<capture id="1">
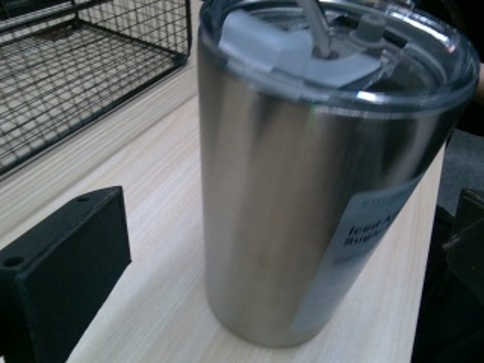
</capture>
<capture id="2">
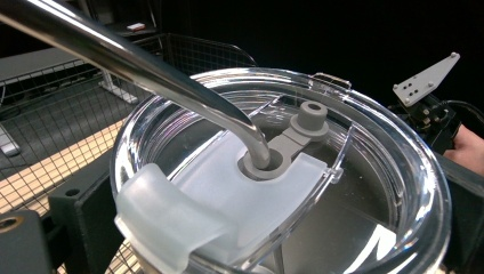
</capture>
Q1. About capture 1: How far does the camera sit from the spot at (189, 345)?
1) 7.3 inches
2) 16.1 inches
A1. 1)

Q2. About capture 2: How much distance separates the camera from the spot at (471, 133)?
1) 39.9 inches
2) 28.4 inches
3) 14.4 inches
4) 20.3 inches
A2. 3)

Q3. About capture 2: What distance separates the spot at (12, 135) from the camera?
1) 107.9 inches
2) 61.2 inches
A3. 2)

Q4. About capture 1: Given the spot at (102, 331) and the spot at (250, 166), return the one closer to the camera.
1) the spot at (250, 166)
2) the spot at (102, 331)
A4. 1)

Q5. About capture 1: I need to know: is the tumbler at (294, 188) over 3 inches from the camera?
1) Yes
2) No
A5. 1)

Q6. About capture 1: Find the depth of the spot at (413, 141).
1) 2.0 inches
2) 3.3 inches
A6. 2)

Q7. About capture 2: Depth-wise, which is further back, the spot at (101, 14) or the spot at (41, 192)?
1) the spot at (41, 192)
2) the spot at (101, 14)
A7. 2)

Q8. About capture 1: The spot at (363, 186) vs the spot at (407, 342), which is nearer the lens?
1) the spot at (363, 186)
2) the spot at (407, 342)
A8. 1)

